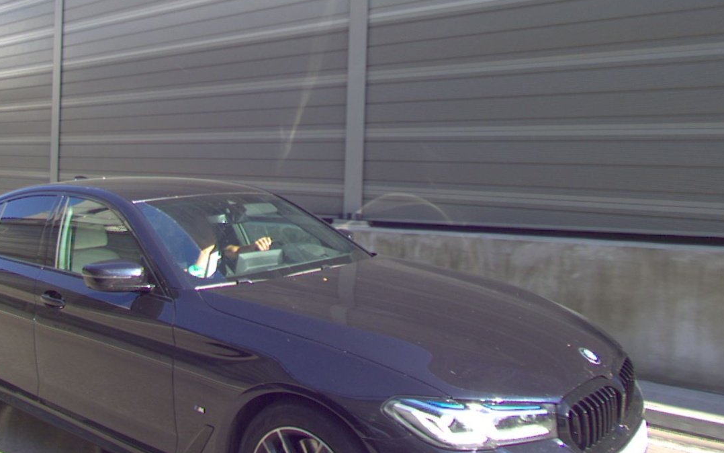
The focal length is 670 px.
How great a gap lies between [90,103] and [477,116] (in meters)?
5.29

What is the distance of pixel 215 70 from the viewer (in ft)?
23.0

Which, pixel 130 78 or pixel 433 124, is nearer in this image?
pixel 433 124

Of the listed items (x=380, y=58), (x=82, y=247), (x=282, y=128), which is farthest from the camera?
(x=282, y=128)

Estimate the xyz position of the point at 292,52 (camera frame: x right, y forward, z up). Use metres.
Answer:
(-0.68, 6.41, 1.64)

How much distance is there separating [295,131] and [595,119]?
8.79ft

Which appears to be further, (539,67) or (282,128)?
(282,128)

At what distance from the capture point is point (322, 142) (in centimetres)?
629

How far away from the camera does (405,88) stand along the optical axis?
18.8 ft

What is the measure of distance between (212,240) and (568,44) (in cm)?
290

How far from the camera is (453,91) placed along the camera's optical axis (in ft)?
18.2

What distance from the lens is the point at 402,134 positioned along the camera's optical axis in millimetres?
5810

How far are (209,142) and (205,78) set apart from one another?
0.69 metres

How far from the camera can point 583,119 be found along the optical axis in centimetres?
502

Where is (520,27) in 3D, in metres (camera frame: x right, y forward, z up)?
(1.18, 5.20, 1.46)

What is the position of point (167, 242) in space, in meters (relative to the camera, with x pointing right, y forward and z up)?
(-1.40, 4.67, -0.12)

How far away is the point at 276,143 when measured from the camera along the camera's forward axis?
21.6 feet

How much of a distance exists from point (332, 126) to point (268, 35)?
47.5 inches

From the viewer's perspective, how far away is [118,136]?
7954 mm

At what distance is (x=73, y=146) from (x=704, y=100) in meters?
7.15

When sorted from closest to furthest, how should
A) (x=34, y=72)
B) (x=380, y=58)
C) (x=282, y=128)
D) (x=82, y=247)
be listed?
(x=82, y=247) < (x=380, y=58) < (x=282, y=128) < (x=34, y=72)

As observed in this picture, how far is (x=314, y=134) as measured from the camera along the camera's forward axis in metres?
6.27

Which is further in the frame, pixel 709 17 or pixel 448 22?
pixel 448 22
